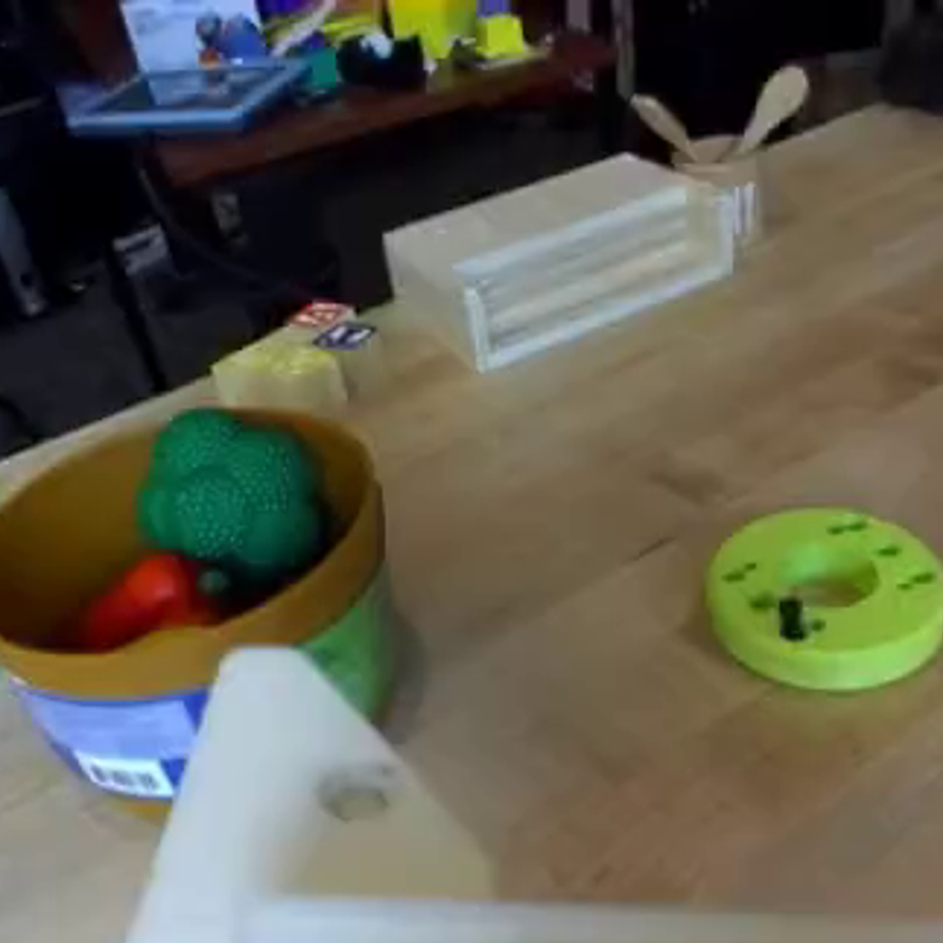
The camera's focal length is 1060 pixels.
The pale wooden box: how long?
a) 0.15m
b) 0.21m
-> b
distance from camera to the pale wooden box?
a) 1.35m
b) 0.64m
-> b
